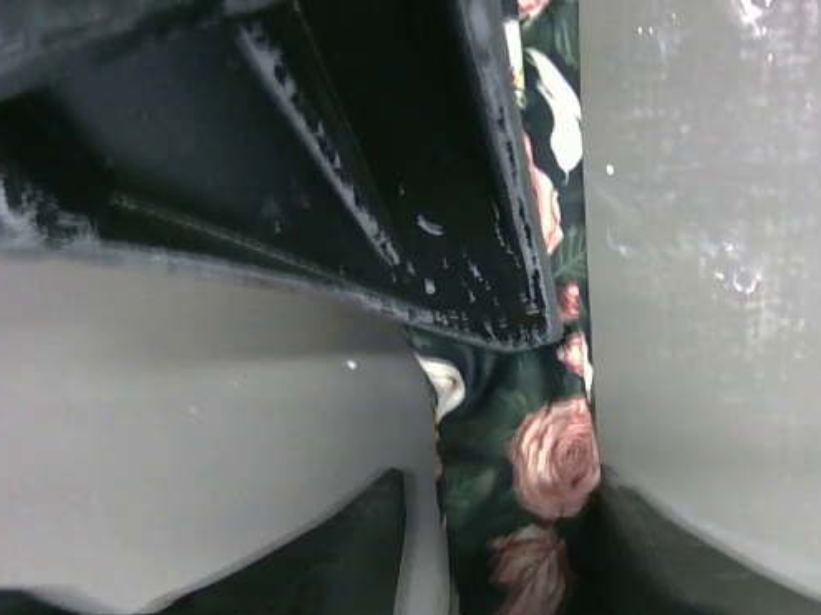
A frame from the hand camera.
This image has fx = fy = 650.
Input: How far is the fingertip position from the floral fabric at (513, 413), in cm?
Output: approximately 3.6cm
